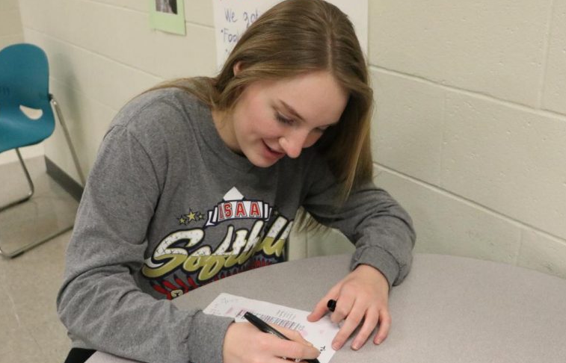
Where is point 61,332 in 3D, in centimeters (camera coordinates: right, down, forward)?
(-79, 53, 203)

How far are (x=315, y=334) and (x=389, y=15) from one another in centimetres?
67

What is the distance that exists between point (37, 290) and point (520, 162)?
75.5 inches

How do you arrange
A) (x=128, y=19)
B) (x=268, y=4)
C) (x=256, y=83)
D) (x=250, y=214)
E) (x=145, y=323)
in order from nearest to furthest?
(x=145, y=323) < (x=256, y=83) < (x=250, y=214) < (x=268, y=4) < (x=128, y=19)

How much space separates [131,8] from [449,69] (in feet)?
4.45

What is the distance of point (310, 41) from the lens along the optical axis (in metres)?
0.92

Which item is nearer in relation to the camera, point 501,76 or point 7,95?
point 501,76

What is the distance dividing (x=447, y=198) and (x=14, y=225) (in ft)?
7.54

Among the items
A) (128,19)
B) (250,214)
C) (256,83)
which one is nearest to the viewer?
(256,83)

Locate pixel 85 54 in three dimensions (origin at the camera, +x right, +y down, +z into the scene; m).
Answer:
(-0.87, -0.56, 2.54)

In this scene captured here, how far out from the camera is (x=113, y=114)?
8.08ft

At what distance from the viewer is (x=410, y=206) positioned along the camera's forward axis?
1.31 m

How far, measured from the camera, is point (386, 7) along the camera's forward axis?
3.87 feet

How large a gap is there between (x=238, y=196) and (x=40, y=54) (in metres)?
1.90

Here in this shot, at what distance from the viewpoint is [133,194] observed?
931 mm

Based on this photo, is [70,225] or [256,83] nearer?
[256,83]

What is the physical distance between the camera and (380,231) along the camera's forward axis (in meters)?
1.08

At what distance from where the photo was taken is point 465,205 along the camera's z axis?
1175 millimetres

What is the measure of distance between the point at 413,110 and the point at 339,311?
51 cm

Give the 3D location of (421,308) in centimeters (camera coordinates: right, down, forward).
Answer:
(22, 20, 92)

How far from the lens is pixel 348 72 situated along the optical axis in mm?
941

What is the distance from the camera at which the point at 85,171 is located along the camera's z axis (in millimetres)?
3001

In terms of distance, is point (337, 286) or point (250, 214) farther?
point (250, 214)
